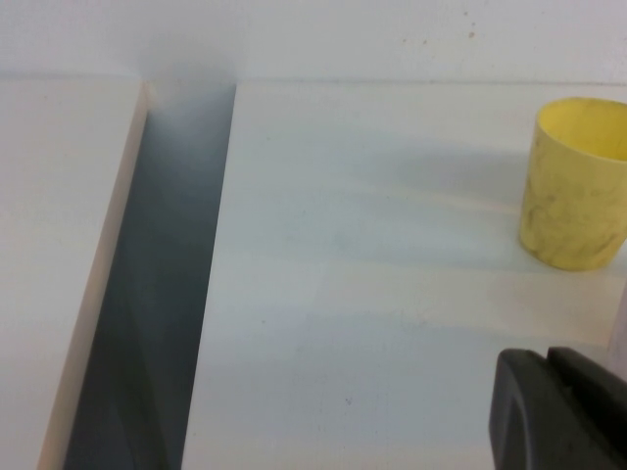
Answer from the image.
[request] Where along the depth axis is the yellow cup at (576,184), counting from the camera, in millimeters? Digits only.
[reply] 325
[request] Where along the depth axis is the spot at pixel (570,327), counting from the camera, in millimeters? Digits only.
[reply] 332
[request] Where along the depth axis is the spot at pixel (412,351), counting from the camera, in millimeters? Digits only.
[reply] 317
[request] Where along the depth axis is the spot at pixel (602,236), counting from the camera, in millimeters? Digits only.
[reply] 344
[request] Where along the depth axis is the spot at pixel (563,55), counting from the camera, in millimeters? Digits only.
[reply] 573
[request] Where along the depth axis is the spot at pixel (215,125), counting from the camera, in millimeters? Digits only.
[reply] 619
